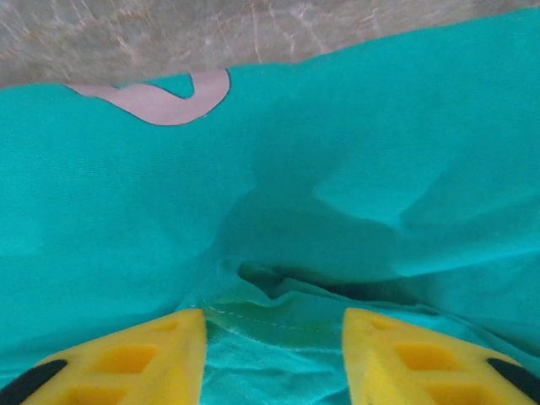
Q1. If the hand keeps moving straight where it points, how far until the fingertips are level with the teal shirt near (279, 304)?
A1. 1.1 cm.

